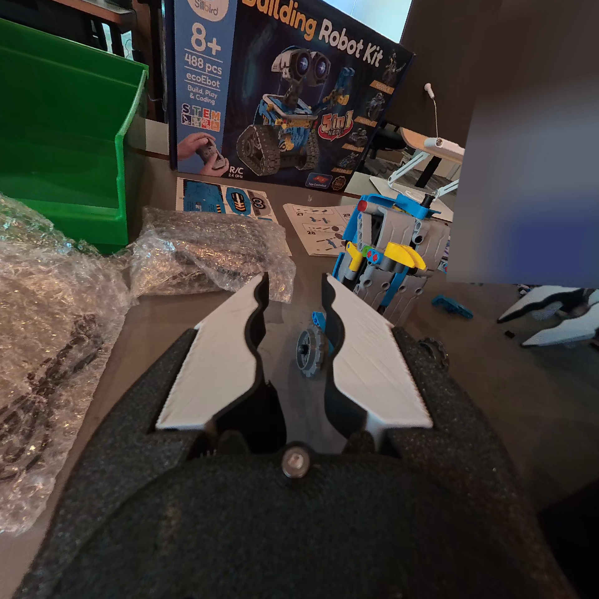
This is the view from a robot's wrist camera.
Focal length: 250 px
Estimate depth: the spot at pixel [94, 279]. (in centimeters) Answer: roughly 16.7 cm
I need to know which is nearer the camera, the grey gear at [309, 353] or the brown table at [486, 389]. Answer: the grey gear
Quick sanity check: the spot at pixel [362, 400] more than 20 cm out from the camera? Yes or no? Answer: no
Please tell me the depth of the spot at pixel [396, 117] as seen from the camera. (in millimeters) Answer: roughly 448 mm
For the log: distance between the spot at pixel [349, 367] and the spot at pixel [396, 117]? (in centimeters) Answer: roughly 53.0 cm
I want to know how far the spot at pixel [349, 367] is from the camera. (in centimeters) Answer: roughly 7.8 cm
